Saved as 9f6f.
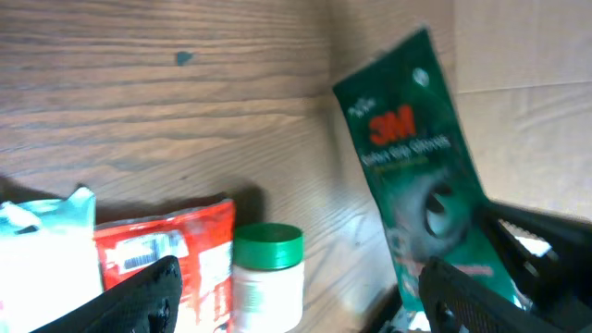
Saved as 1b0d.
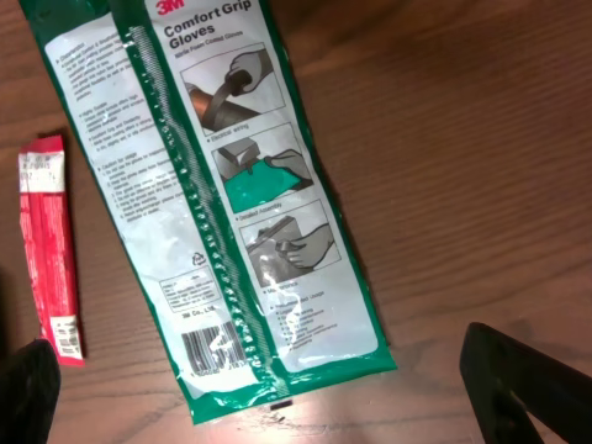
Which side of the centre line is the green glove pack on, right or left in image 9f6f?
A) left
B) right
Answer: B)
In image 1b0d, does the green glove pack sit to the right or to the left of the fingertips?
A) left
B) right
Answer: A)
